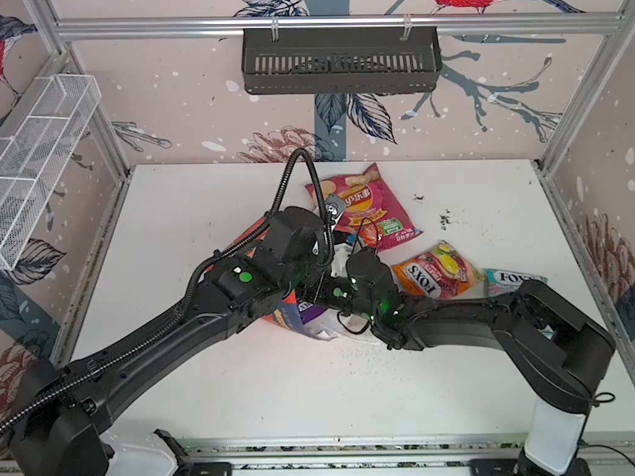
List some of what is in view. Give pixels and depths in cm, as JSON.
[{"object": "aluminium frame crossbar", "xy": [63, 29], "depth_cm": 94.2}]
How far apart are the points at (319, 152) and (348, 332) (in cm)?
58.4
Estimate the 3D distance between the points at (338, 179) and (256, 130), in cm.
25.8
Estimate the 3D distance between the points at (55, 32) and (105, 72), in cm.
13.9
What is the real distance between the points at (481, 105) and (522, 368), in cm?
80.3
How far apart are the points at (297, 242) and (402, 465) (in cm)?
48.7
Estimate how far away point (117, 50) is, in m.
1.01
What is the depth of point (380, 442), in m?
0.81
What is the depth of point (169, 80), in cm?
107.2
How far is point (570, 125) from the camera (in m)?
1.15
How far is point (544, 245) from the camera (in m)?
1.07
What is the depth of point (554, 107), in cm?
113.1
